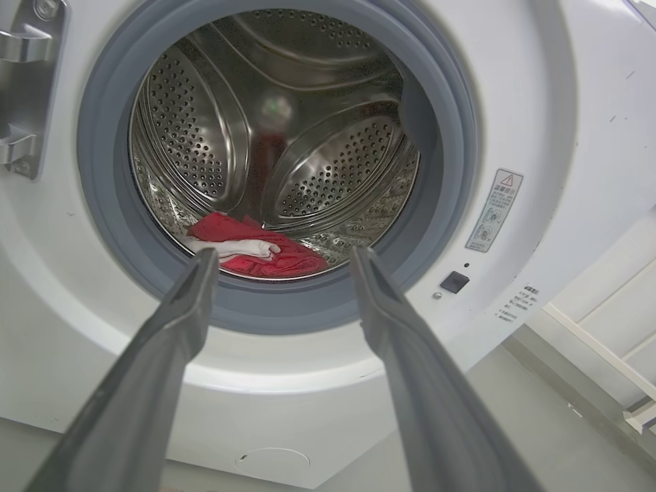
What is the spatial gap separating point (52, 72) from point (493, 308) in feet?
1.464

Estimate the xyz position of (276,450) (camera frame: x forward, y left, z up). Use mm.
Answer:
(495, 76, -300)

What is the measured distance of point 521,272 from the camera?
35.3cm

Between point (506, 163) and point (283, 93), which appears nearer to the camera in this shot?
point (506, 163)

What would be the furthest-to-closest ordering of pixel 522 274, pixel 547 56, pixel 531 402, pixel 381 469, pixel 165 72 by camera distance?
pixel 531 402 → pixel 381 469 → pixel 165 72 → pixel 522 274 → pixel 547 56

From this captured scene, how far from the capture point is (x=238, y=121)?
1.993 ft

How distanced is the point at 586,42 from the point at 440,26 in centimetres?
10.2

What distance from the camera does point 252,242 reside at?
1.473 ft

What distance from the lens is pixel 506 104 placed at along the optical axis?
27.7cm

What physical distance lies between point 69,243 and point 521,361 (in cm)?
167.1

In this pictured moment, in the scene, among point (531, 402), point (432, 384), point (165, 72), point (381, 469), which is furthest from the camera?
point (531, 402)

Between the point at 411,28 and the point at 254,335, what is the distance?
0.330 metres

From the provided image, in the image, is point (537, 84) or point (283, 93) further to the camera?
point (283, 93)

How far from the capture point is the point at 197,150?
640 mm

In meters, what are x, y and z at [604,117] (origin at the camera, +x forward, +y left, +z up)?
(0.275, -0.214, 0.100)

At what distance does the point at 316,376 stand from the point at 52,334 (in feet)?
0.983

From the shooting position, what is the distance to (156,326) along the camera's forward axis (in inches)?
2.98

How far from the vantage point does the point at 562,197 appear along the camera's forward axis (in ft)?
1.019

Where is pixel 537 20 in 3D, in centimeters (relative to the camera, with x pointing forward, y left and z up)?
(24.1, -14.6, 15.8)

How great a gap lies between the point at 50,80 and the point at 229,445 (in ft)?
1.600

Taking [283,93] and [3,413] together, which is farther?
[283,93]

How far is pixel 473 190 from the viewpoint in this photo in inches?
12.59

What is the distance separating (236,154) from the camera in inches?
25.32
